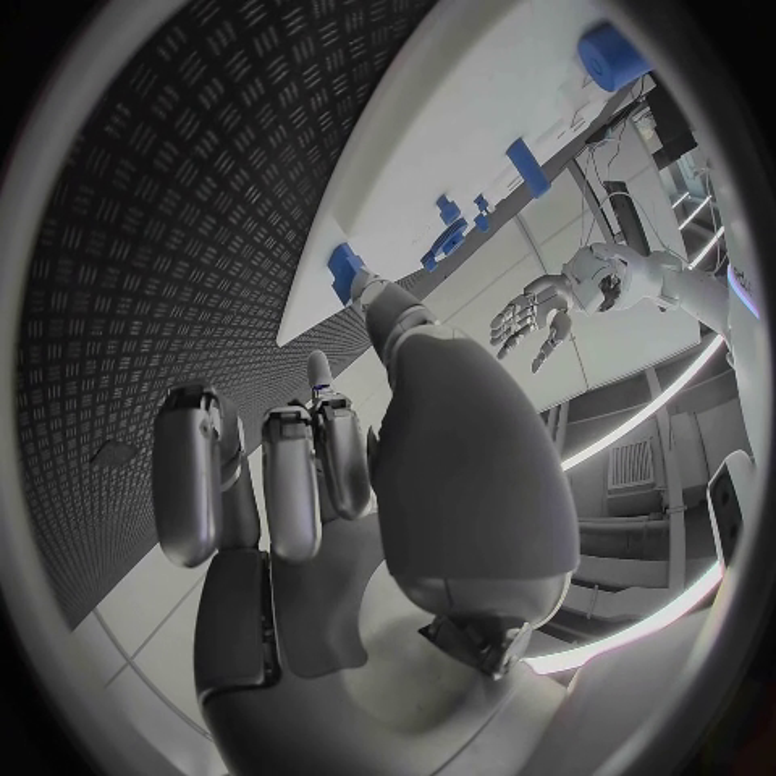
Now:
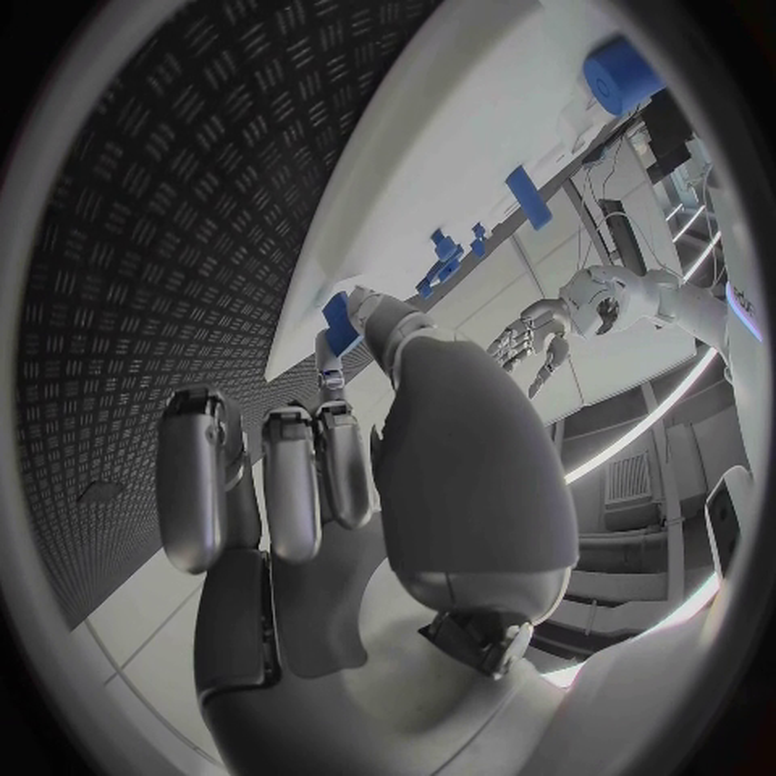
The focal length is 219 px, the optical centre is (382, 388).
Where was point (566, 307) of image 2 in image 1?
[568, 283]
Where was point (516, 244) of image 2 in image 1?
[521, 225]
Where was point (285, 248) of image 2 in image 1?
[303, 206]
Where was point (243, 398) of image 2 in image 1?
[254, 364]
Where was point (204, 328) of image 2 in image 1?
[225, 281]
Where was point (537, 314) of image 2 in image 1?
[540, 289]
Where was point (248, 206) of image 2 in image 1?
[275, 162]
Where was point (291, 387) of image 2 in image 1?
[303, 353]
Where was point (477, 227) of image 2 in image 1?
[480, 199]
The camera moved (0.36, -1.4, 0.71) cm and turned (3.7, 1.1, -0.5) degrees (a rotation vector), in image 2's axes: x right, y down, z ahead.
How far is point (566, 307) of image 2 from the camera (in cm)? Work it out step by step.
In image 1: (568, 283)
Lens distortion: too large to triangulate
Depth by eye ≈ 30.9 cm
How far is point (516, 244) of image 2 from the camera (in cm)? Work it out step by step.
In image 1: (521, 225)
Lens distortion: too large to triangulate
Depth by eye ≈ 128.0 cm
